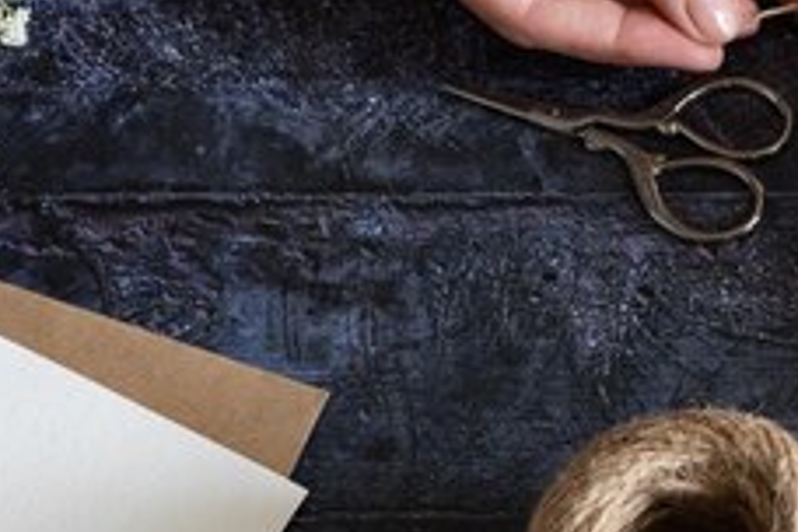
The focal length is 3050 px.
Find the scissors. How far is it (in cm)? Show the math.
Position in the image: (670, 127)
Opposite edges: (442, 89), (771, 155)
Size in pixels = sqrt((771 - 442)**2 + (155 - 89)**2) = 336 px
True size ~ 10.0 cm
Depth = focal length * true size / size in pixels = 3050 * 10.0 / 336 = 90.8 cm
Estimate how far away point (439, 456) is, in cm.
88.9
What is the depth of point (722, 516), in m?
0.833
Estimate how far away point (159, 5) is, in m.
0.928
